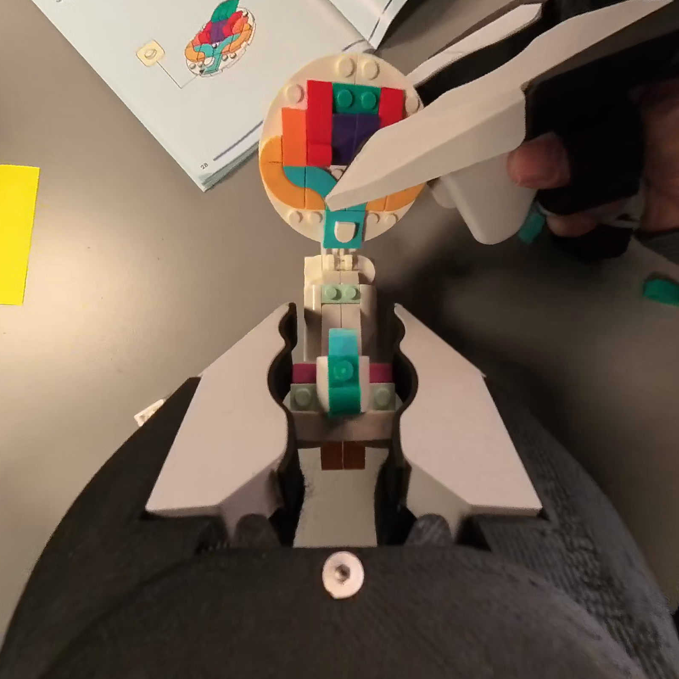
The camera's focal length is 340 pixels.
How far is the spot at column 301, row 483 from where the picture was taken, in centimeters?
17.2 cm
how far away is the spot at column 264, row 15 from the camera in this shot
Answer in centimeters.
19.5 cm
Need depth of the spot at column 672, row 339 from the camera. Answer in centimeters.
18.1 cm
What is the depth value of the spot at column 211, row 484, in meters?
0.067 m
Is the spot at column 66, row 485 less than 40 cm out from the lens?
yes
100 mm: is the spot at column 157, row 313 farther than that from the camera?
yes
